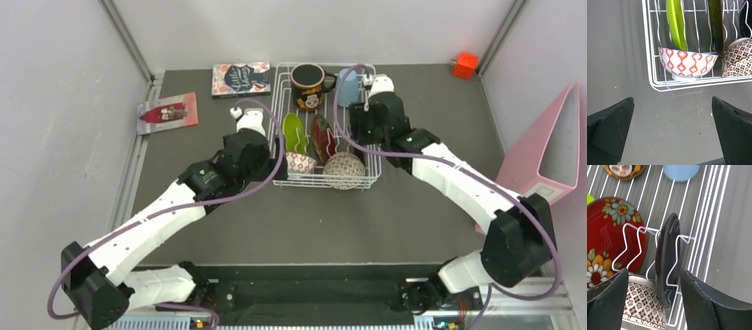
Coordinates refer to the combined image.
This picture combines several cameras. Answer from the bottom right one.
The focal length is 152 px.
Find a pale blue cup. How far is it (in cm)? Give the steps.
Pixel: (681, 166)
Opposite edges: (663, 169), (699, 169)
Span in the image = 699 − 663 = 36 px
Physical span ≈ 7.5 cm
Distance = focal length × physical span ÷ span in the image = 152 × 7.5 ÷ 36 = 31.7 cm
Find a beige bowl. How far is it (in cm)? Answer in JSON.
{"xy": [644, 305], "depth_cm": 20.2}
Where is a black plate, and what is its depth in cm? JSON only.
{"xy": [668, 257], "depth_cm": 20.4}
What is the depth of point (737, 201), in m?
0.319
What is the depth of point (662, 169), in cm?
33.9
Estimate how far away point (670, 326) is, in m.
0.303
